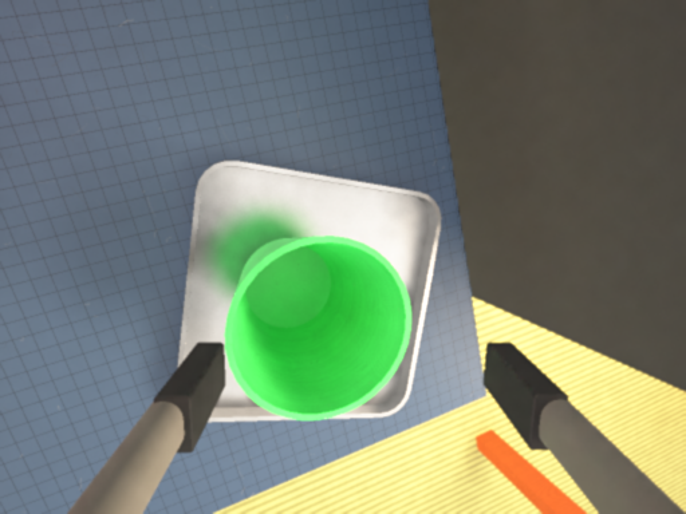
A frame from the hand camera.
Operator: Which sits in front relative to the camera, the tray located at x=294, y=209 or the surface at x=389, y=370?
Robot: surface at x=389, y=370
Operator: What distance is the cup located at x=316, y=325 from the camera at? Use cm. Leave out the unit.
Robot: 27.0
Operator: Is the surface at x=63, y=26 more remote from the camera than the surface at x=413, y=188?
Robot: no
Operator: Next: the surface at x=257, y=115 or the surface at x=594, y=193, which is closer to the camera?
Robot: surface at x=257, y=115
Operator: Quick one: depth of the surface at x=18, y=289? Use cm. Leave out the unit.
Robot: 23.0
Operator: Checking: how far is the surface at x=306, y=216 from my camera right now? Use cm. Leave out the unit.
Robot: 27.0
